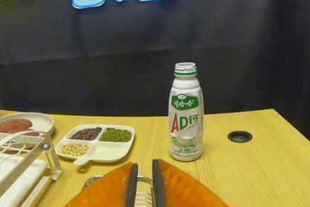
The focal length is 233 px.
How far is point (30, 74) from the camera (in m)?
0.75
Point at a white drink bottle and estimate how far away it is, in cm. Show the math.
Pixel: (186, 111)
Edge pixels: (168, 111), (204, 111)
Span in pixels = 204 − 168 = 36 px
Real span ≈ 5.8 cm
Depth = focal length × real span ÷ span in pixels = 233 × 5.8 ÷ 36 = 37.5 cm
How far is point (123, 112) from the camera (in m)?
0.76
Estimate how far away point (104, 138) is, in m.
0.47
